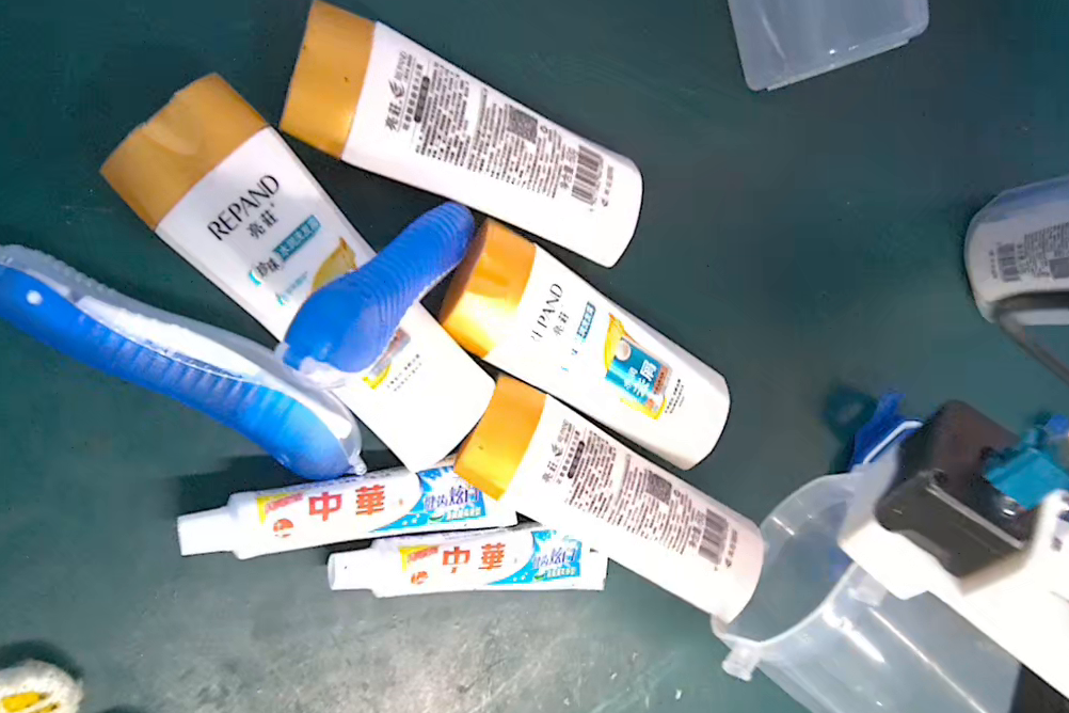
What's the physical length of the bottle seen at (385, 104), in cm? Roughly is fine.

12 cm

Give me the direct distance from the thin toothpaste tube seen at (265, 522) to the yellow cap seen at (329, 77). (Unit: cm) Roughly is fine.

12 cm

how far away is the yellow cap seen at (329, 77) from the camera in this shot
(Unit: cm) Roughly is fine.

21 cm

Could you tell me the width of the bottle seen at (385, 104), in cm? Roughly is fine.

4 cm

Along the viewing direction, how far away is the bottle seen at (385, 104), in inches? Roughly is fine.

8 in

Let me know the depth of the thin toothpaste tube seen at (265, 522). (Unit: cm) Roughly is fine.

22 cm

